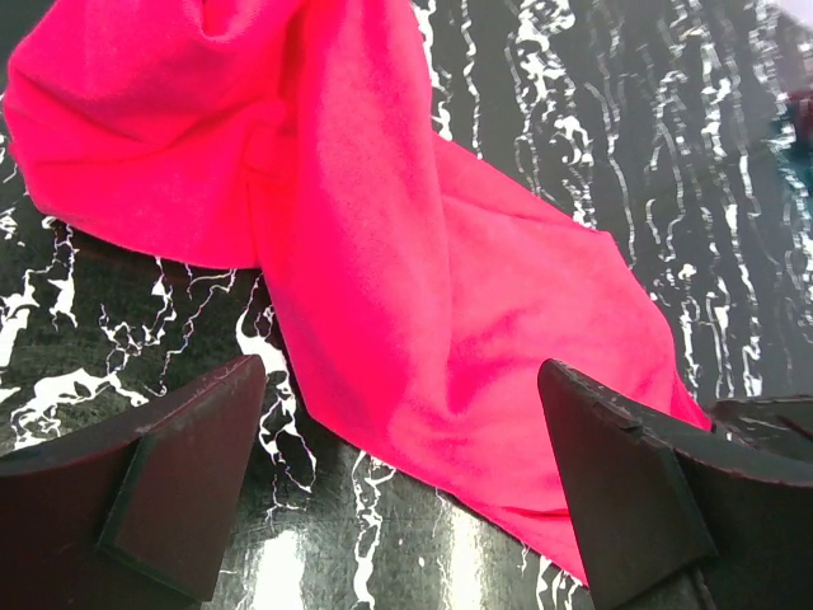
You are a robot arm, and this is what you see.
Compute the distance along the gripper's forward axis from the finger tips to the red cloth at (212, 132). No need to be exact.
I'd say 11cm.
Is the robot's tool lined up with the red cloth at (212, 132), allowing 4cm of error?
no
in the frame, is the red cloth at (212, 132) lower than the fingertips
No.
